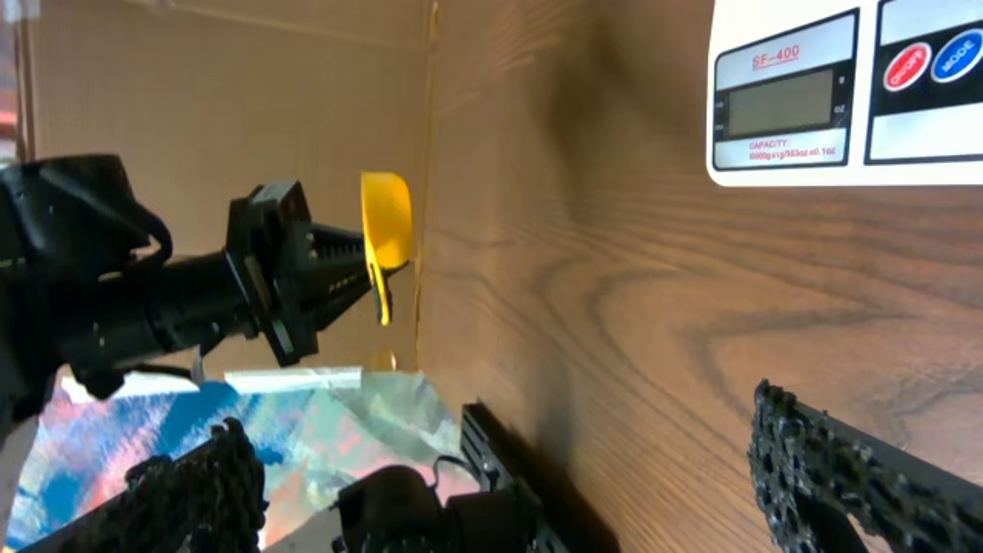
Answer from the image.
Which side should the gripper move toward to increase its distance from the blue button located at <949, 60>? Left
Answer right or left: which side of the scale located at <845, 83> is the gripper on in the image? Left
Does moving the gripper forward 4.6 cm result in the fingertips stopping short of the blue button located at <949, 60>? Answer yes or no. Yes
As seen in this image, should the gripper go up or down to move away from the scale located at <845, 83>? Down
To narrow the gap to the blue button located at <949, 60>, which vertical direction should the gripper move in the picture? Up
